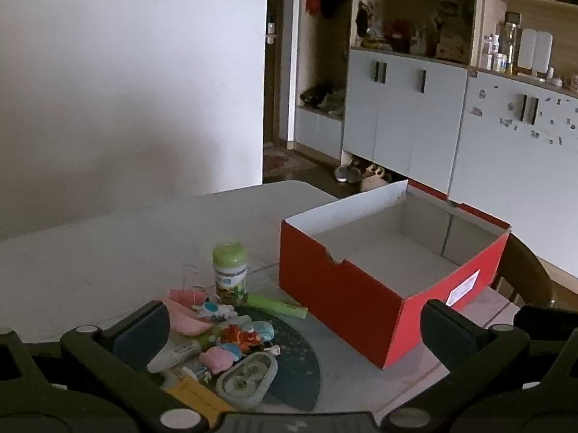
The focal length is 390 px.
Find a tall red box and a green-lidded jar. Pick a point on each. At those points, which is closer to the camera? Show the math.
Tall red box: at (425, 252), depth ≈ 65.2 cm
Green-lidded jar: at (228, 257), depth ≈ 48.2 cm
Depths: 48.2 < 65.2
Closer: green-lidded jar
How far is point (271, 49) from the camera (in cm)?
317.0
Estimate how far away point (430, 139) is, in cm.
230.2
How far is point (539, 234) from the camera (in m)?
1.83
